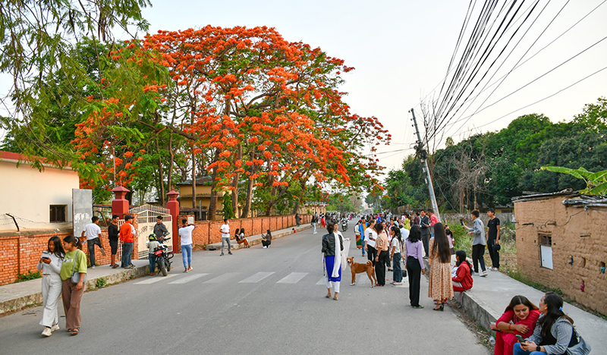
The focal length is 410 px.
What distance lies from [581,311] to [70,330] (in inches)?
321

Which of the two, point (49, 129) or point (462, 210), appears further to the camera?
point (462, 210)

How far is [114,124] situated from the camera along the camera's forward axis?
21.8 m

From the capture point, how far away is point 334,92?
27234mm

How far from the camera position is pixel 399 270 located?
1088cm

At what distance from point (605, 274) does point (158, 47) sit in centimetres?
2224

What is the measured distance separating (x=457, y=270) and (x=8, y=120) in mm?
9388

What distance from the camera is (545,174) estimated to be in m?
34.4

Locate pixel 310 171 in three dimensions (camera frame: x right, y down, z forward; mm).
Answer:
(566, -506, 31797)

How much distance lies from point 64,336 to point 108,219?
40.0 ft

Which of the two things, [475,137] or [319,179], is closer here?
[319,179]

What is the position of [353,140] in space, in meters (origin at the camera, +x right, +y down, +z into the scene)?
(4.06, -3.00, 33.06)

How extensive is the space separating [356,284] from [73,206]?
9.40m

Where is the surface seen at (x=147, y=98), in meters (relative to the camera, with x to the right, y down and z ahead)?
(-3.85, -1.94, 10.00)

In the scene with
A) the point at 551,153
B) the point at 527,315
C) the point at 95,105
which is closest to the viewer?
the point at 527,315

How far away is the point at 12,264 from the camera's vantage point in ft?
35.0

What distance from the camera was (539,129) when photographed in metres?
50.9

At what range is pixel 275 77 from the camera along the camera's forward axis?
74.3ft

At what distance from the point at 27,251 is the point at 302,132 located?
15.3 metres

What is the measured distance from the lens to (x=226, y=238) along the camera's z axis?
62.5 ft

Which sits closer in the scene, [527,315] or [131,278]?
[527,315]

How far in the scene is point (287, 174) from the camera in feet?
92.3

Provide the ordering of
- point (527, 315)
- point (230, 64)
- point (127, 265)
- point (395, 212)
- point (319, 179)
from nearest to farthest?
1. point (527, 315)
2. point (127, 265)
3. point (230, 64)
4. point (319, 179)
5. point (395, 212)
